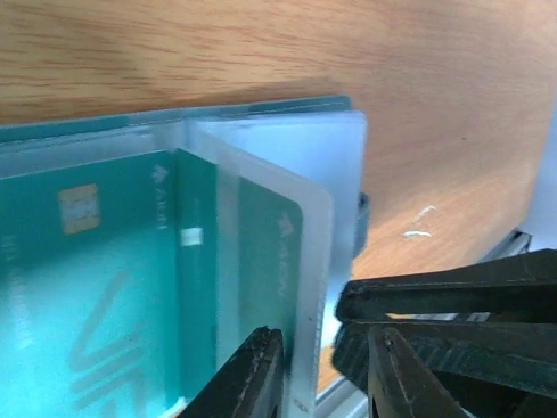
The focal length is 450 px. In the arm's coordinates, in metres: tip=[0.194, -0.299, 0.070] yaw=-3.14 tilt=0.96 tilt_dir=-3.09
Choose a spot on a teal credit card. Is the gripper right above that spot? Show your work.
Teal credit card: at (66, 302)
Going straight down, the gripper lands at: (257, 316)
Error right in the picture ~ -0.028 m
Error up in the picture ~ 0.006 m
Picture right, in the arm's axes = (cos(yaw), sin(yaw)) = (cos(-3.14), sin(-3.14)) = (-1.000, -0.002)
Picture up, in the arm's axes = (-sin(yaw), cos(yaw)) = (0.002, -1.000)
Move = error right * picture right + error up * picture up = -0.028 * (-1.000, -0.002) + 0.006 * (0.002, -1.000) = (0.028, -0.006) m
Target = tip + move = (0.194, -0.299) + (0.028, -0.006) = (0.222, -0.305) m
Distance to move = sqrt(0.028**2 + (-0.006)**2) = 0.029 m
Lined up (within 0.02 m)? 0.029 >= 0.02, so no
